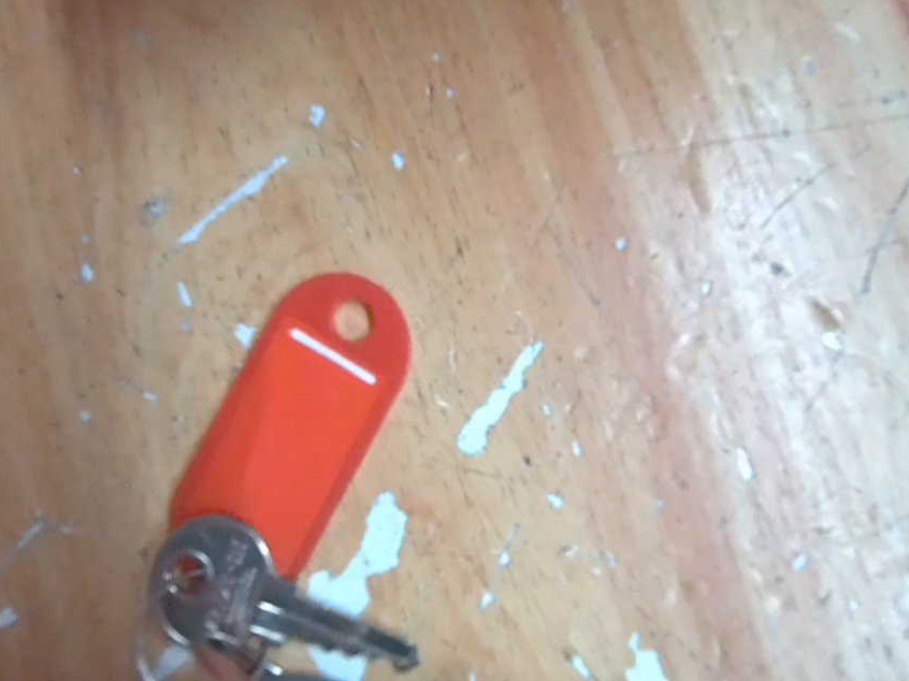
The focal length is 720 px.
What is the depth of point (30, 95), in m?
0.12
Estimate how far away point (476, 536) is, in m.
0.11
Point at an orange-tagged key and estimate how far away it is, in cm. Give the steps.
Location: (314, 390)
Edges: (244, 522), (371, 282)
Size in the image = √((371 − 244)² + (522 − 282)²) = 272 px
Physical size ≈ 3.9 cm
Distance from the camera = focal length × physical size / size in the image = 720 × 3.9 / 272 = 10.3 cm
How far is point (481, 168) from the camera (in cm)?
11.4
